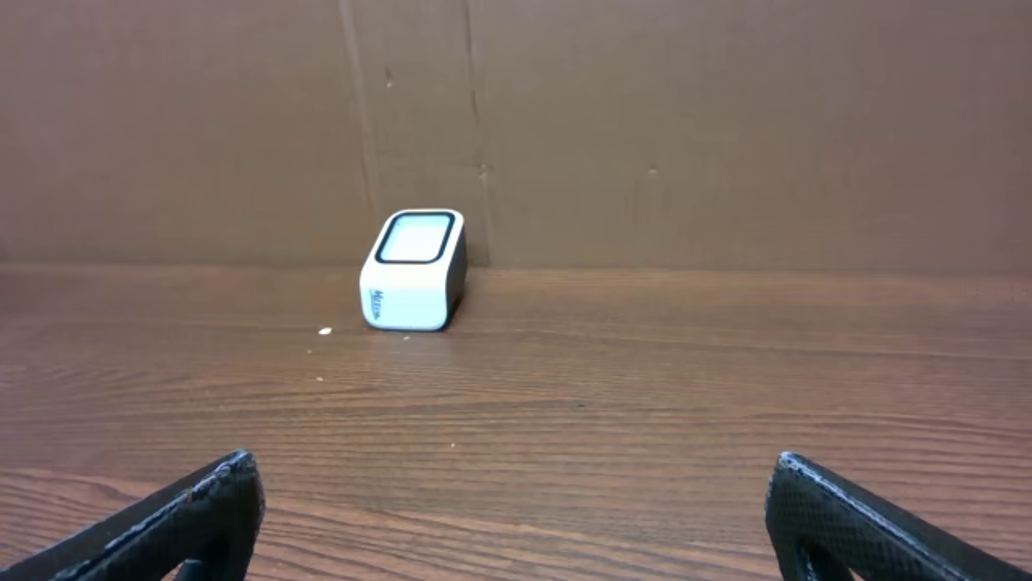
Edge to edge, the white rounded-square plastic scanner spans 10.5 cm.
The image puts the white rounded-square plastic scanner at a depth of 51.4 cm.
